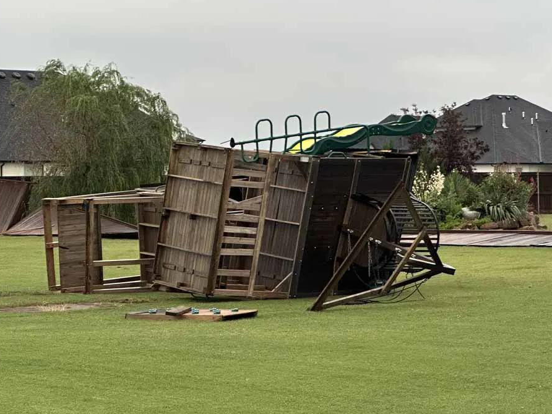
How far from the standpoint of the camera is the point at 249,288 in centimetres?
1561

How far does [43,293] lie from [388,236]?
5.26 m

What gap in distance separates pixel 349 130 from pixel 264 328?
6.02 metres

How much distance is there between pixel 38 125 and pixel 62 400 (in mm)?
34564

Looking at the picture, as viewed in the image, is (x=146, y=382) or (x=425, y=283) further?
(x=425, y=283)

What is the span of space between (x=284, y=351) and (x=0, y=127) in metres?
57.6

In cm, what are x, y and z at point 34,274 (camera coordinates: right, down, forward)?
(-448, 125, 2053)

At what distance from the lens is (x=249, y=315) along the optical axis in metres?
13.0

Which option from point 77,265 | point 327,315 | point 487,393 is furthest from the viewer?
point 77,265

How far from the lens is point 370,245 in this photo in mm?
15826

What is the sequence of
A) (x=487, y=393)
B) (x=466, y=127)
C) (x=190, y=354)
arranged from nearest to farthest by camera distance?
1. (x=487, y=393)
2. (x=190, y=354)
3. (x=466, y=127)

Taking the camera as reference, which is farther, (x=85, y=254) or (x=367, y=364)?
(x=85, y=254)

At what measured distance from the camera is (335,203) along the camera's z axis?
15638 millimetres

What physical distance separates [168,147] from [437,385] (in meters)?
32.8

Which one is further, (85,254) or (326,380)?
(85,254)

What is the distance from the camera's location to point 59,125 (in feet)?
132

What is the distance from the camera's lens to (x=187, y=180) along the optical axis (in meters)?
15.9

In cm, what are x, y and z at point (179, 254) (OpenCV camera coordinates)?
(-140, 69, 1603)

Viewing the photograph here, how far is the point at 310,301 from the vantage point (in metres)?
15.3

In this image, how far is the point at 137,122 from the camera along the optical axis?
1599 inches

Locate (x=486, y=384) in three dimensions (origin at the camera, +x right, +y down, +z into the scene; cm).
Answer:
(161, 136, 832)

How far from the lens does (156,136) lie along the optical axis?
4058 cm

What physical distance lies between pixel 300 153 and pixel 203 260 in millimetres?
2204
